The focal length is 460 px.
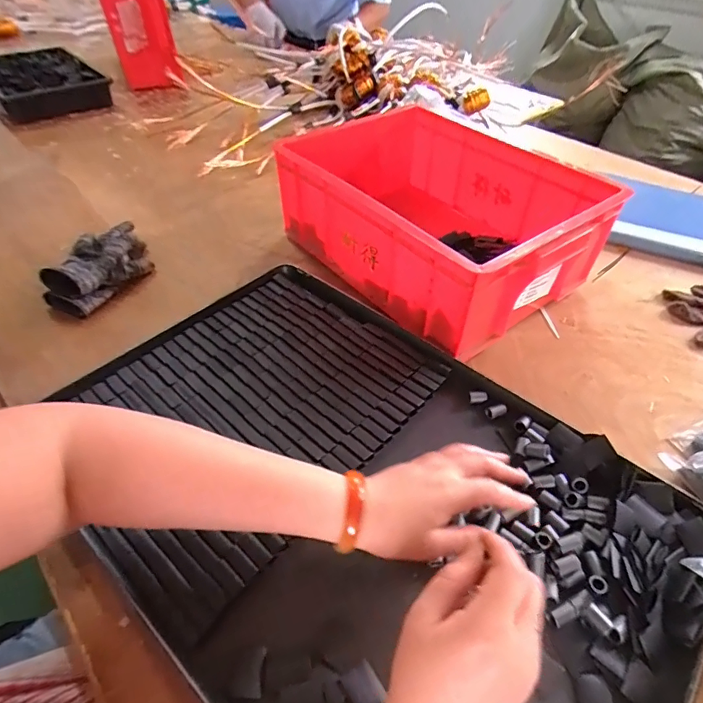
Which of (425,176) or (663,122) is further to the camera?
(663,122)

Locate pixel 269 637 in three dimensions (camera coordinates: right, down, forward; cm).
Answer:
(-6.5, 22.5, 36.5)

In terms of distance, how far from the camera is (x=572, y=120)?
86.92 inches

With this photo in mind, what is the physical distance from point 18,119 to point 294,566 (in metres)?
1.321

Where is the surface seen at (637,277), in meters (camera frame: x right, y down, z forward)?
(0.439, -0.113, 0.714)

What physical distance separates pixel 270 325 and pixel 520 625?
42.9 centimetres

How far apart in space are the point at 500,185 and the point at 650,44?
84.41 inches

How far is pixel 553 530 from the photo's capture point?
0.413 meters

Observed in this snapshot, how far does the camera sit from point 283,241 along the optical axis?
758mm

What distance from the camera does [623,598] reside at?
0.376 metres

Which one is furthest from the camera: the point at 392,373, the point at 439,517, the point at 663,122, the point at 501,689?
the point at 663,122

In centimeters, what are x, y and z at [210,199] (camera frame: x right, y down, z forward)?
(-25.4, -27.5, 84.1)

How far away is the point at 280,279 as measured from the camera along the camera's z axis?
2.136 feet

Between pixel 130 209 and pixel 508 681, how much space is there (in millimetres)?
894

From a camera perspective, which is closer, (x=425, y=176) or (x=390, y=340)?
(x=390, y=340)

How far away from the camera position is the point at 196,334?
0.575 metres

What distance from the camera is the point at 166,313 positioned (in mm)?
639

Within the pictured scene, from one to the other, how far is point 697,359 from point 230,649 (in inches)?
24.59

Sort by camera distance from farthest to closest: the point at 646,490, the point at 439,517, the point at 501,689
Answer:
the point at 646,490 → the point at 439,517 → the point at 501,689

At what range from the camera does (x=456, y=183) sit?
2.706 ft

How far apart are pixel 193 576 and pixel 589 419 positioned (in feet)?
1.448

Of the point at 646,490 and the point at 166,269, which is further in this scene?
the point at 166,269

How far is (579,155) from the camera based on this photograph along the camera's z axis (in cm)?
102.5
